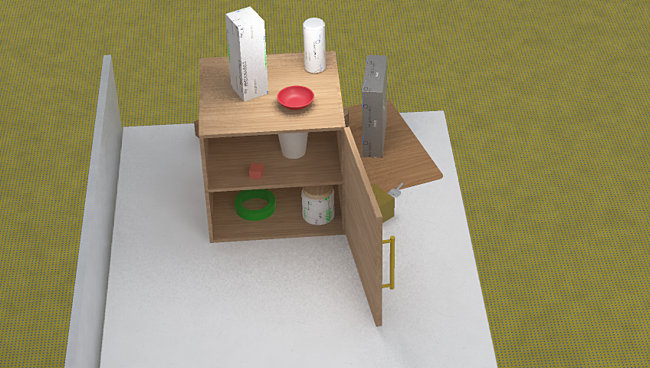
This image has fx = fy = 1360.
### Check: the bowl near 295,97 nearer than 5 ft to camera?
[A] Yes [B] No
[B]

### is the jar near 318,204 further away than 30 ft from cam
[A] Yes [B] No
[B]

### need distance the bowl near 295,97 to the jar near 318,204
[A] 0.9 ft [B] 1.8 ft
[A]

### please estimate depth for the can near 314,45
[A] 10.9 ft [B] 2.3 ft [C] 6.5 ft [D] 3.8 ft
[A]

